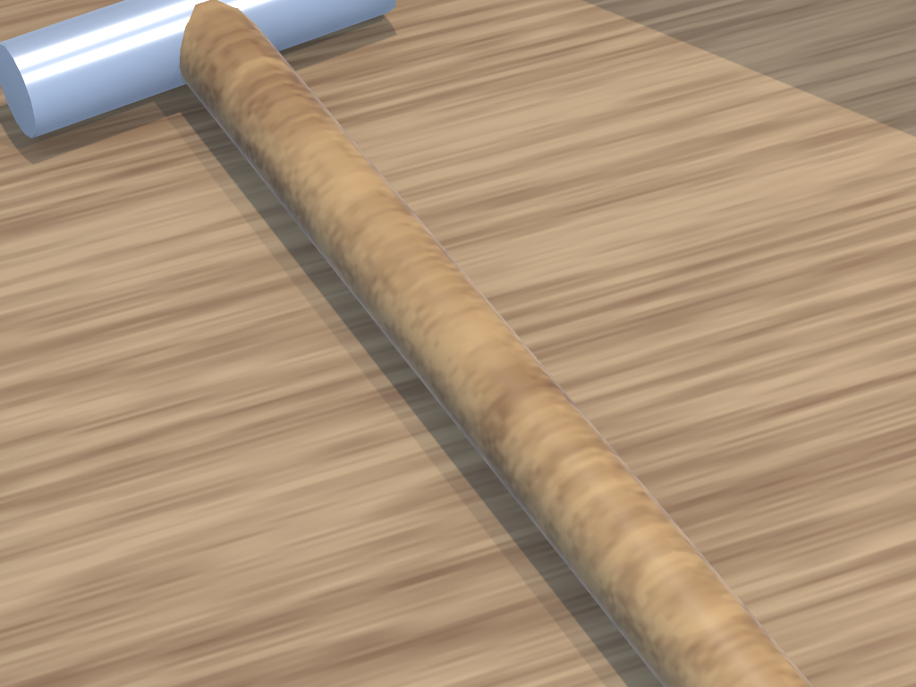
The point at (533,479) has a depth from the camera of 60.2 cm.
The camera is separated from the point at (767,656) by 56.0 cm.
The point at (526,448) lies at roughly 60.6 cm from the camera.
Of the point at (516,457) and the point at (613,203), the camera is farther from the point at (613,203).
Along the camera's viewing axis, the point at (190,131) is 72.0 cm out.
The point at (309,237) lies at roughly 67.5 cm from the camera.
